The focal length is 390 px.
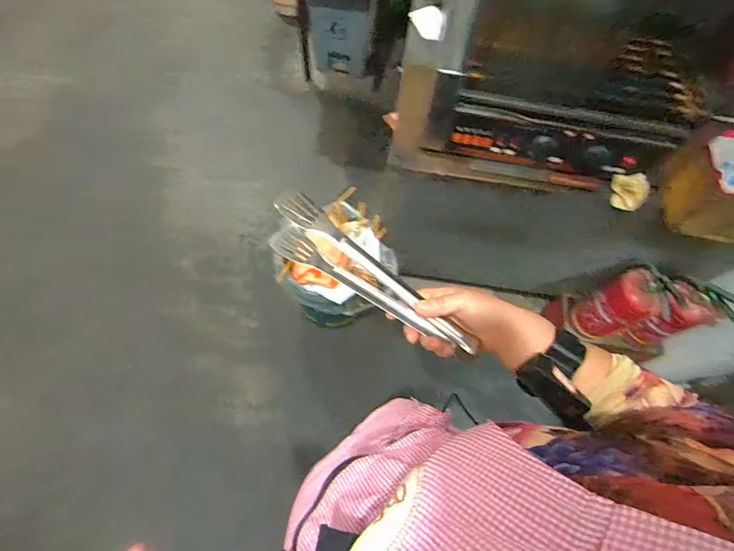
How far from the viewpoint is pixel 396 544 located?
27.1 centimetres

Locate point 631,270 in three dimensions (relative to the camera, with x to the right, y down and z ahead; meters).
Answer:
(0.762, -0.013, 1.134)

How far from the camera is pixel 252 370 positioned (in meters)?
1.409

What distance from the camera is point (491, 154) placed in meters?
0.940

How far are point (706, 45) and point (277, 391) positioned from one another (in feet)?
4.775

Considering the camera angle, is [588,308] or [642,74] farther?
[588,308]

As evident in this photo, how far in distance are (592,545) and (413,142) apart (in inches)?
38.74

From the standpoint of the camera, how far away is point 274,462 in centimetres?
134.6

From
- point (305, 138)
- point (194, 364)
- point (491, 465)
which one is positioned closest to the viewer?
point (491, 465)

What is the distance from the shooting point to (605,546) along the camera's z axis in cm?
20.2

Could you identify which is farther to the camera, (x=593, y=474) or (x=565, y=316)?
(x=565, y=316)

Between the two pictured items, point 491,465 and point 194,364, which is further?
point 194,364

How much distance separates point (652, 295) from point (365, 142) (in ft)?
4.649

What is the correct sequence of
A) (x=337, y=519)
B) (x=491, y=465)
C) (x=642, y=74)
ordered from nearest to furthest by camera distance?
(x=491, y=465), (x=337, y=519), (x=642, y=74)

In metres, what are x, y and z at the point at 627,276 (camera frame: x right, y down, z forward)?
(0.759, 0.004, 1.144)

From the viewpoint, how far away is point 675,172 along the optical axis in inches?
36.75

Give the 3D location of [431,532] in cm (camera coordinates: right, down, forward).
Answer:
(4.4, 17.3, 26.4)

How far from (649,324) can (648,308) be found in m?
0.099

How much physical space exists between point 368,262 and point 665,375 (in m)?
1.487

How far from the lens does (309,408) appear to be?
4.471ft

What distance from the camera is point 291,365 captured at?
1.386 m

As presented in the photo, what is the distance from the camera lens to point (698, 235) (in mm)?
1012

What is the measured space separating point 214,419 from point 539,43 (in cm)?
156.3
